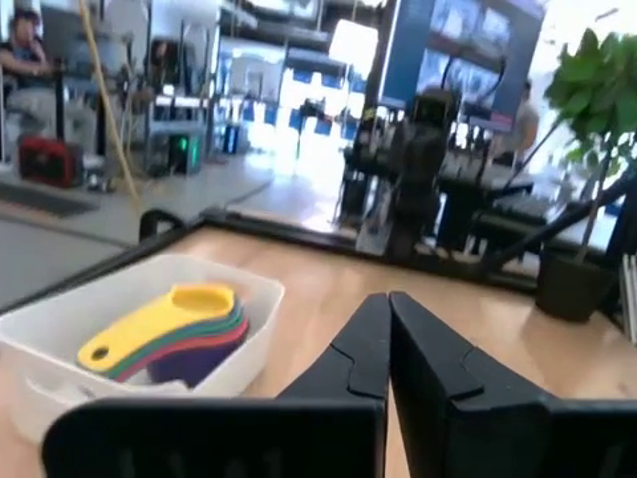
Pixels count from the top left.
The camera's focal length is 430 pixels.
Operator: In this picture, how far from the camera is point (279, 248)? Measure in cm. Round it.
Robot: 74 centimetres
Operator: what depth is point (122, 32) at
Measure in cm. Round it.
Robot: 438 centimetres
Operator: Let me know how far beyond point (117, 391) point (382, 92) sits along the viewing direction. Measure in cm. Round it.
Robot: 81 centimetres
